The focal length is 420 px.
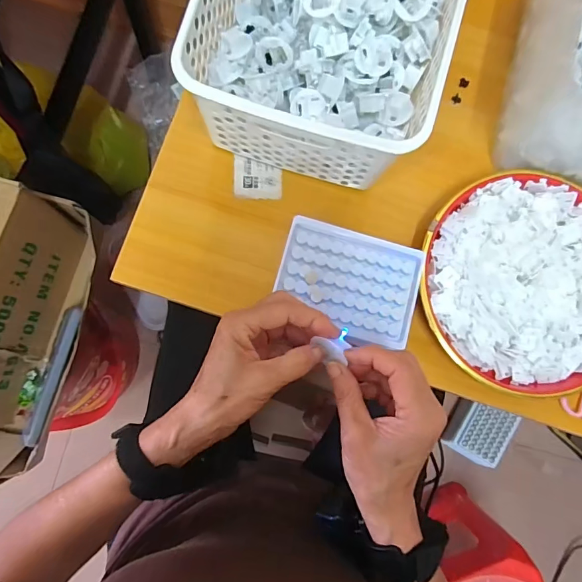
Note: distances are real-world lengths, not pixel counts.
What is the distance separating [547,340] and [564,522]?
72.0 centimetres

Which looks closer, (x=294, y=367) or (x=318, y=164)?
(x=294, y=367)

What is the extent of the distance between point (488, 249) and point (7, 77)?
573mm

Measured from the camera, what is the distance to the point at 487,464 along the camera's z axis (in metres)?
0.800

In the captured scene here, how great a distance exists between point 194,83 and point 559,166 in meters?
0.354

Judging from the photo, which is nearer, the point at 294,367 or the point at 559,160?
the point at 294,367

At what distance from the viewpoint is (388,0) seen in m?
0.379

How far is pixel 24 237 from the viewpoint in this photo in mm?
445

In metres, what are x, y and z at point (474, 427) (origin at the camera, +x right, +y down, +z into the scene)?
(0.365, 0.276, 0.823)

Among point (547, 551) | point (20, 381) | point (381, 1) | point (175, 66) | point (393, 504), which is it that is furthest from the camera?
point (547, 551)

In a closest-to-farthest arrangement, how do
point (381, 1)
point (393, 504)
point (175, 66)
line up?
point (393, 504) → point (175, 66) → point (381, 1)

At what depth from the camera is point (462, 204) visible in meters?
0.432

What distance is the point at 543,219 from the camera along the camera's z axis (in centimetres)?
41.7

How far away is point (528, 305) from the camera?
0.411 meters

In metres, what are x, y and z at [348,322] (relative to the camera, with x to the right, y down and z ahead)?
(0.053, 0.030, 0.386)

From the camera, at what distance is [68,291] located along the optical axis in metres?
0.555

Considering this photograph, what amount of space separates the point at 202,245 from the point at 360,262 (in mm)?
159

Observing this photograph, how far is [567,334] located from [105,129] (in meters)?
0.849

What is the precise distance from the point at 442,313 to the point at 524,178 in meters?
0.160

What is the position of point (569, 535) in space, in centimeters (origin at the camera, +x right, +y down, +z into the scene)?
(59.8, 52.9, 86.8)

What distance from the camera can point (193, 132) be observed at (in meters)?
0.449

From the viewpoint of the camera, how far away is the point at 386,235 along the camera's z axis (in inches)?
17.64

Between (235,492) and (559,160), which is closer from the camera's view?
(235,492)
